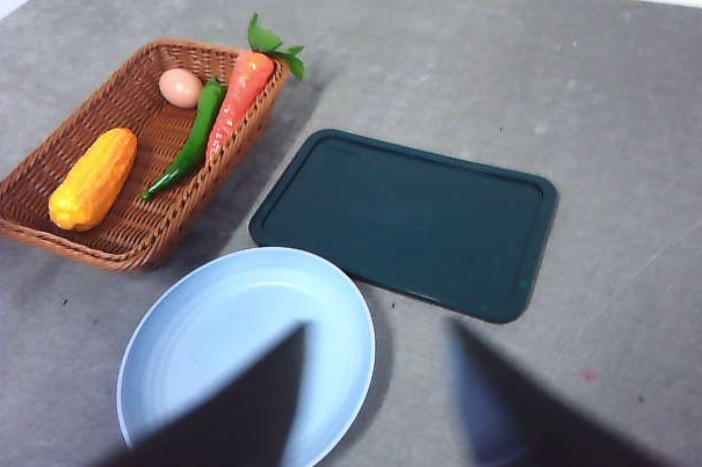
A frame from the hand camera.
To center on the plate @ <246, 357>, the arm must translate left.
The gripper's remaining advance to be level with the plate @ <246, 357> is 0.254m.
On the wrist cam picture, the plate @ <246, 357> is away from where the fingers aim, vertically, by 0.198m down.
